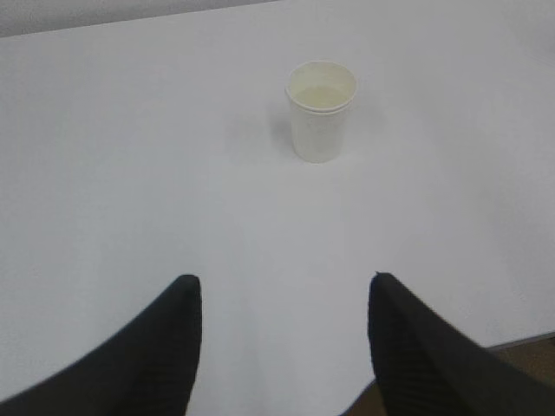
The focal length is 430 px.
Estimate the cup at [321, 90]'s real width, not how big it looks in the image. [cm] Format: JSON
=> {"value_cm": 5.5}
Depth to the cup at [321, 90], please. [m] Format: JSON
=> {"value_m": 0.445}
